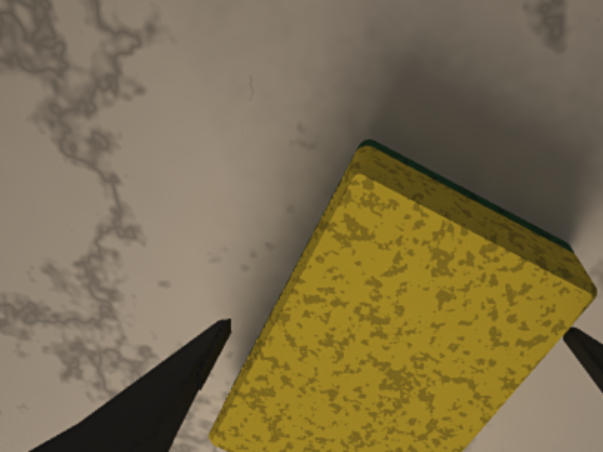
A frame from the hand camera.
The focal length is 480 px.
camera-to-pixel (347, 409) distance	15 cm
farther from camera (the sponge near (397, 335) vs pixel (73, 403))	Pixel (73, 403)
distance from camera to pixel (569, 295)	11 cm
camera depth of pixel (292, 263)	16 cm
